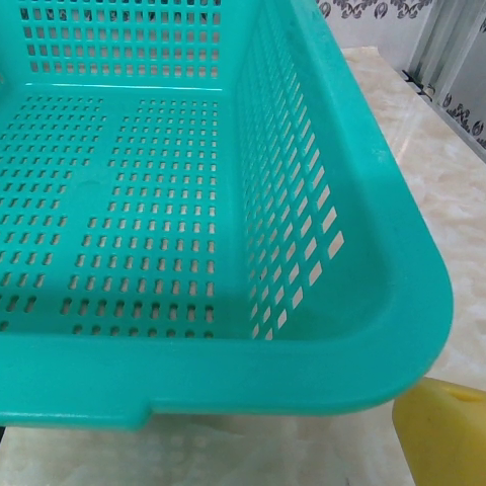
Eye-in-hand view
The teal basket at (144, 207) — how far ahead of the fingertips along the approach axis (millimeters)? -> 168 mm or so.
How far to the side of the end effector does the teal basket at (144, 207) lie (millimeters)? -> Maybe 33 mm to the left.
